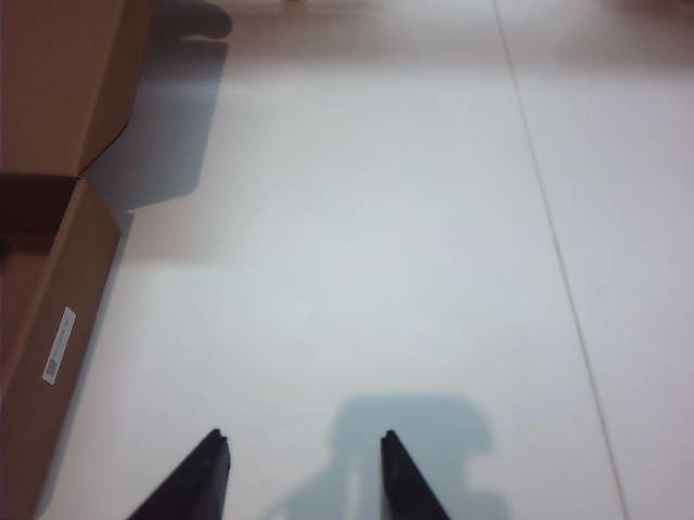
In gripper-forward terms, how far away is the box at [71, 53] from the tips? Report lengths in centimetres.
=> 30.1
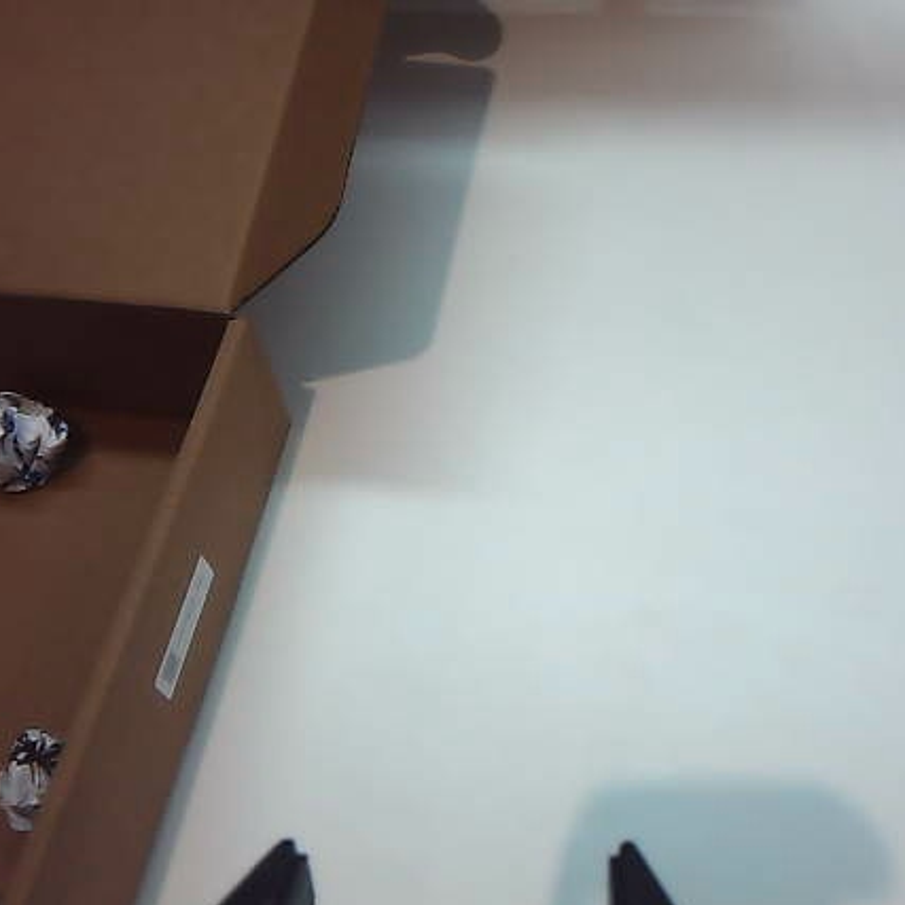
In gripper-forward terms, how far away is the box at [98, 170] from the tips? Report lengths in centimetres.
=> 28.9
